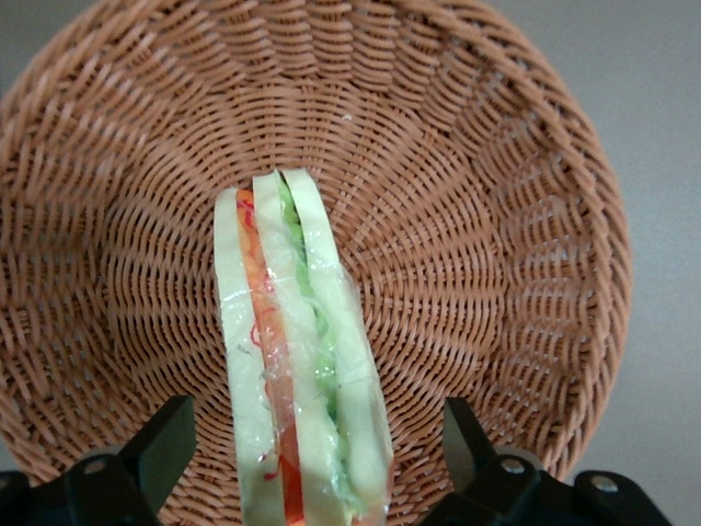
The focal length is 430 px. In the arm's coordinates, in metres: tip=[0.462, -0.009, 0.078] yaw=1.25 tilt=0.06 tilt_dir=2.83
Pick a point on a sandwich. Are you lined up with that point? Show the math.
Sandwich: pixel (302, 362)
Spot straight below the gripper: (321, 404)
Offset right in the image ≈ -0.005 m
Offset up in the image ≈ 0.022 m
Image right, in the arm's axes = (cos(yaw), sin(yaw)) = (cos(1.25), sin(1.25)) = (0.315, 0.949)
Image up, in the arm's axes = (-sin(yaw), cos(yaw)) = (-0.949, 0.315)
Move = offset right × image right + offset up × image up = -0.005 × (0.315, 0.949) + 0.022 × (-0.949, 0.315) = (-0.022, 0.002) m
New position = tip + move = (0.462, -0.009) + (-0.022, 0.002) = (0.440, -0.007) m
Distance to move = √((-0.022)² + 0.002²) = 0.022 m
Lined up (within 0.02 m)? 0.022 ≥ 0.02, so no
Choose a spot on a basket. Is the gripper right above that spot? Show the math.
Basket: pixel (493, 252)
Spot straight below the gripper: (321, 404)
Offset right in the image ≈ 0.087 m
Offset up in the image ≈ 0.053 m
Image right, in the arm's axes = (cos(yaw), sin(yaw)) = (cos(1.25), sin(1.25)) = (0.315, 0.949)
Image up, in the arm's axes = (-sin(yaw), cos(yaw)) = (-0.949, 0.315)
Move = offset right × image right + offset up × image up = 0.087 × (0.315, 0.949) + 0.053 × (-0.949, 0.315) = (-0.023, 0.099) m
New position = tip + move = (0.462, -0.009) + (-0.023, 0.099) = (0.439, 0.090) m
Distance to move = √((-0.023)² + 0.099²) = 0.102 m
Lined up (within 0.02 m)? 0.102 ≥ 0.02, so no
